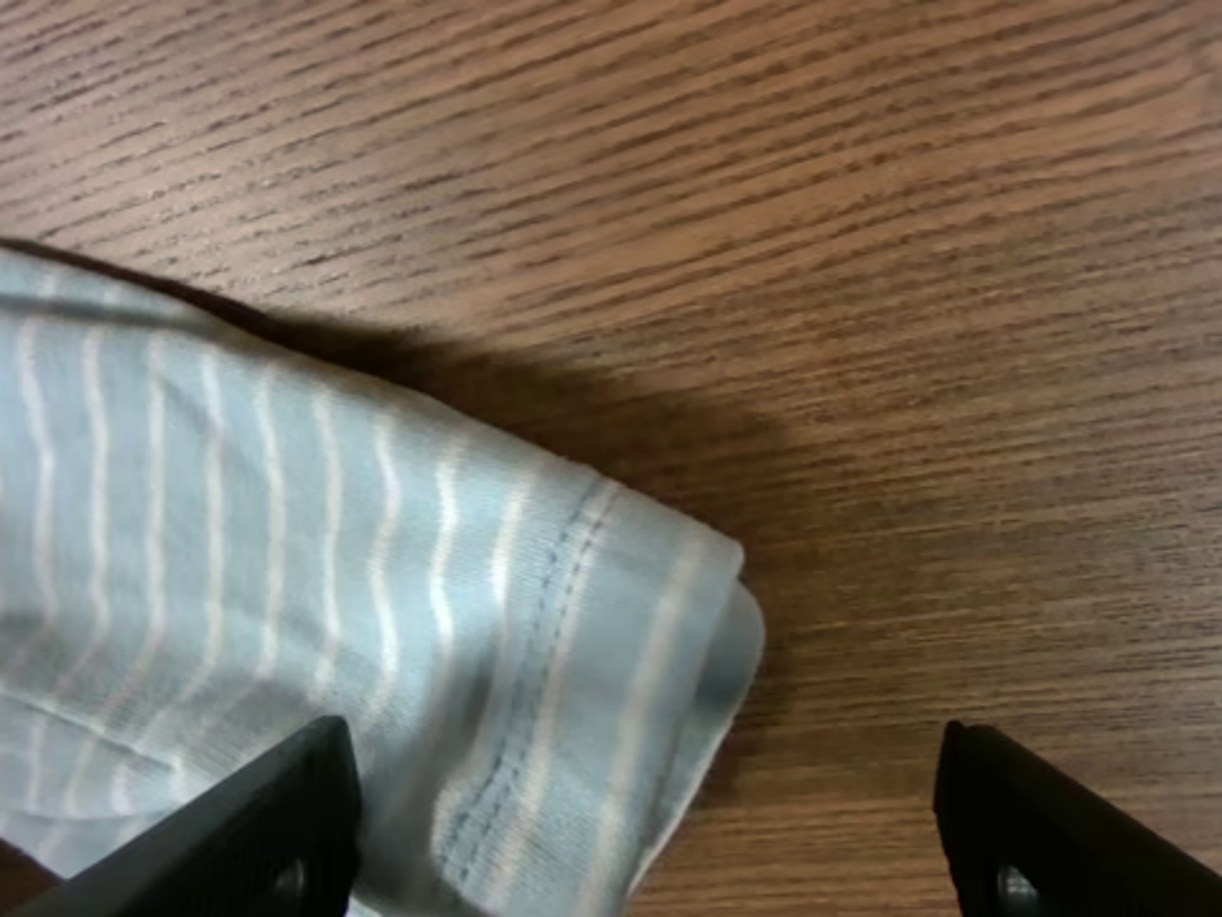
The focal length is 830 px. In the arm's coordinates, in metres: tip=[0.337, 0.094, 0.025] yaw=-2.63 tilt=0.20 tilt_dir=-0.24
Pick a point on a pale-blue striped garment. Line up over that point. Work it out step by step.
Pale-blue striped garment: at (207, 546)
Going straight down, the gripper lands at: (676, 711)
Gap right in the picture ≈ -0.074 m
Gap up in the picture ≈ 0.011 m
Picture right, in the arm's axes = (cos(yaw), sin(yaw)) = (cos(-2.63), sin(-2.63)) = (-0.872, -0.490)
Picture up, in the arm's axes = (-sin(yaw), cos(yaw)) = (0.490, -0.872)
Move = gap right × picture right + gap up × picture up = -0.074 × (-0.872, -0.490) + 0.011 × (0.490, -0.872) = (0.070, 0.027) m
Target = tip + move = (0.337, 0.094) + (0.070, 0.027) = (0.407, 0.121) m
Distance to move = √(0.070² + 0.027²) = 0.075 m
Lined up already (within 0.02 m)? 0.075 ≥ 0.02, so no
